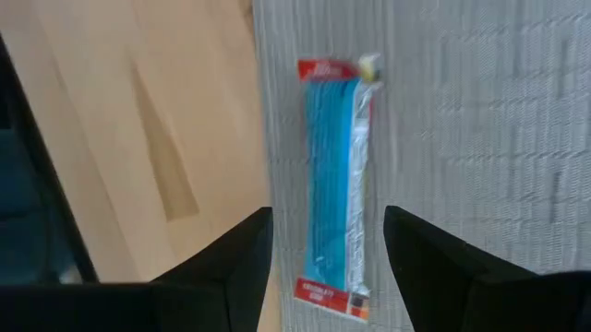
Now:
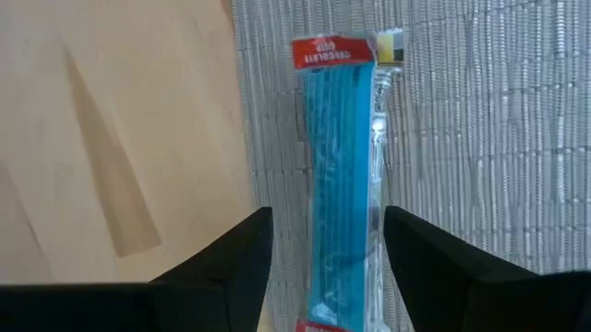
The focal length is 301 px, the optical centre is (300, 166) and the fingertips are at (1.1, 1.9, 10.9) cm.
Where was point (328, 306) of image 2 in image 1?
[318, 268]
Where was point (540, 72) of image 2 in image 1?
[505, 87]
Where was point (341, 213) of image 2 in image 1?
[328, 196]
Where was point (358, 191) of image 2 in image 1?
[341, 180]
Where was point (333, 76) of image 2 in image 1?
[327, 89]
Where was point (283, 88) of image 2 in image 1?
[292, 92]
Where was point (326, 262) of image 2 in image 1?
[317, 233]
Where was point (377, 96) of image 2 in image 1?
[359, 106]
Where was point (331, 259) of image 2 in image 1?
[321, 231]
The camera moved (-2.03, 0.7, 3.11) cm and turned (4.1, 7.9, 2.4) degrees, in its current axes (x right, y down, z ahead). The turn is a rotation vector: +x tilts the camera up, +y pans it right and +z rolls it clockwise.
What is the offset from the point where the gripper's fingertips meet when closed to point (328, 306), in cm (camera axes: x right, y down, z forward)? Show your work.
In image 1: (318, 268)
Lens distortion: small
Without the rotation = (318, 268) rotated by (-4.1, -7.9, -2.4) degrees = (281, 293)
Parallax in x = 281 - 328 = -47 px
Pixels from centre = 281 - 300 = -19 px
Depth = (focal length * move right - pixels from centre * move ahead) / parallax = (301 * (-2.03) - (-19) * 3.11) / (-47) = (-611.03 - (-59.09)) / (-47) = -551.94 / (-47) = 11.7 cm
Right of the camera = (x - centre x) * depth / focal length = (328 - 300) * 11.7 / 301 = 1.1 cm
Down from the camera = (y - centre y) * depth / focal length = (306 - 166) * 11.7 / 301 = 5.4 cm
Offset = (right, down, depth) - fingertips = (1.1, 5.4, 11.7) - (1.1, 1.9, 10.9) = (0.0, 3.5, 0.8) cm
Would the fingertips close on that exact spot? no
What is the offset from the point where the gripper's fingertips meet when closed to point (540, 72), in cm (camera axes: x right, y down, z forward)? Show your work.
In image 1: (505, 87)
Lens distortion: small
Without the rotation = (505, 87) rotated by (-4.1, -7.9, -2.4) degrees = (444, 108)
Parallax in x = 444 - 540 = -96 px
Pixels from centre = 444 - 300 = 144 px
Depth = (focal length * move right - pixels from centre * move ahead) / parallax = (301 * (-2.03) - 144 * 3.11) / (-96) = (-611.03 - 447.84) / (-96) = -1058.87 / (-96) = 11.0 cm
Right of the camera = (x - centre x) * depth / focal length = (540 - 300) * 11.0 / 301 = 8.8 cm
Down from the camera = (y - centre y) * depth / focal length = (72 - 166) * 11.0 / 301 = -3.4 cm
Offset = (right, down, depth) - fingertips = (8.8, -3.4, 11.0) - (1.1, 1.9, 10.9) = (7.7, -5.3, 0.1) cm
Would the fingertips close on that exact spot? no
